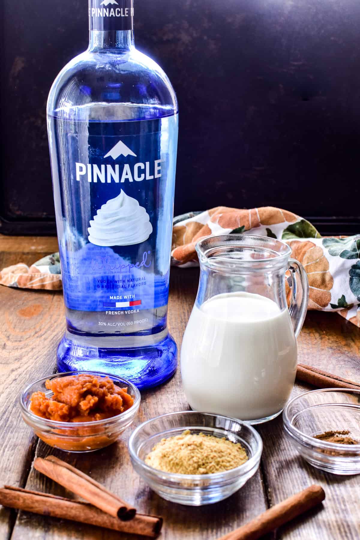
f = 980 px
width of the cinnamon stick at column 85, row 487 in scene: 0.5 inches
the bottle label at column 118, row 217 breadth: 2.9 inches
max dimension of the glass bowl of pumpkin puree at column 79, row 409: 2.8 inches
